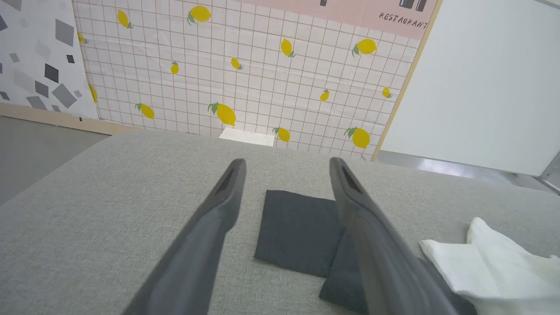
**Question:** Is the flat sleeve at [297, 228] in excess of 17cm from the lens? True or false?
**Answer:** true

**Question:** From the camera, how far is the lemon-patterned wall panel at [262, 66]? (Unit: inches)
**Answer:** 31.7in

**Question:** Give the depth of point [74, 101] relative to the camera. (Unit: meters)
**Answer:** 0.897m

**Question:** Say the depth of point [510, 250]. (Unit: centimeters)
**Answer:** 26.1cm

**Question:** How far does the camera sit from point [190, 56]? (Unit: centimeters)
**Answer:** 79.6cm

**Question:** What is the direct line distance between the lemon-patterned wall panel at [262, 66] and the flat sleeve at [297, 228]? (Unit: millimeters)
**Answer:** 696mm

